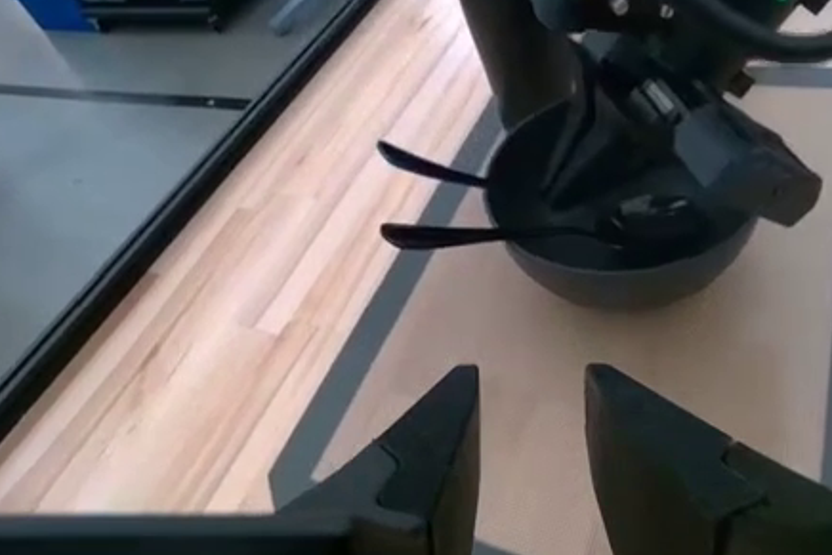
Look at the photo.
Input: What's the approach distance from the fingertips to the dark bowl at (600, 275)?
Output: approx. 17.7 centimeters
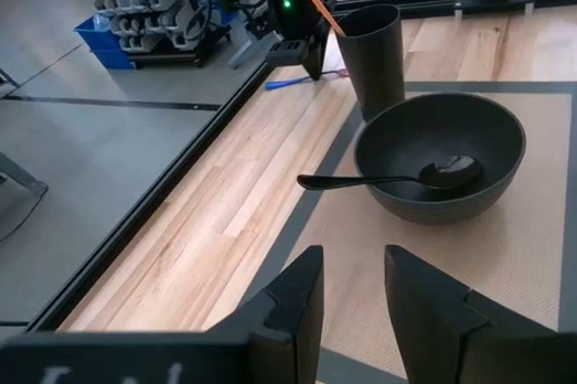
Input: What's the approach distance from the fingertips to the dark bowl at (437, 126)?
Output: approx. 29.5 centimeters
